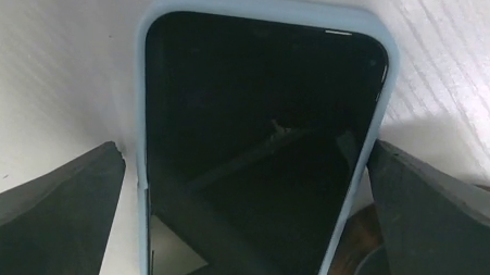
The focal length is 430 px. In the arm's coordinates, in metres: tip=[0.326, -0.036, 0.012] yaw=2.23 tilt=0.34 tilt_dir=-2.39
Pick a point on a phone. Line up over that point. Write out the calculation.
Phone: pixel (263, 98)
Where the gripper would land: (245, 149)
Error right in the image ≈ 0.005 m
Error up in the image ≈ 0.025 m
Image right, in the arm's axes = (cos(yaw), sin(yaw)) = (cos(2.23), sin(2.23)) = (-0.612, 0.790)
Image up, in the arm's axes = (-sin(yaw), cos(yaw)) = (-0.790, -0.612)
Move = error right · image right + error up · image up = 0.005 · (-0.612, 0.790) + 0.025 · (-0.790, -0.612) = (-0.023, -0.011) m
Goal = tip + move = (0.326, -0.036) + (-0.023, -0.011) = (0.303, -0.047) m
Length of the move = √((-0.023)² + (-0.011)²) = 0.025 m
Already lined up (within 0.02 m)? 0.025 ≥ 0.02, so no
